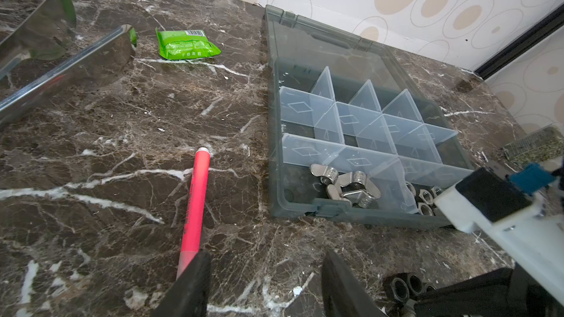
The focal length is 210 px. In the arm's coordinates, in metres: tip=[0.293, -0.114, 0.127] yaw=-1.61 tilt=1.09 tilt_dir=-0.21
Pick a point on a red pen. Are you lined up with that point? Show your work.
Red pen: at (190, 242)
Going straight down, the gripper lands at: (222, 283)
Offset right in the picture ≈ -0.033 m
Offset up in the picture ≈ 0.029 m
Picture right, in the arm's axes = (cos(yaw), sin(yaw)) = (cos(-1.61), sin(-1.61)) = (-0.039, -0.999)
Picture up, in the arm's axes = (-sin(yaw), cos(yaw)) = (0.999, -0.039)
Move = offset right × picture right + offset up × picture up = -0.033 × (-0.039, -0.999) + 0.029 × (0.999, -0.039) = (0.030, 0.032) m
Goal = tip + move = (0.293, -0.114) + (0.030, 0.032) = (0.323, -0.082) m
Distance to move = √(0.030² + 0.032²) = 0.044 m
Lined up (within 0.02 m)? 0.044 ≥ 0.02, so no
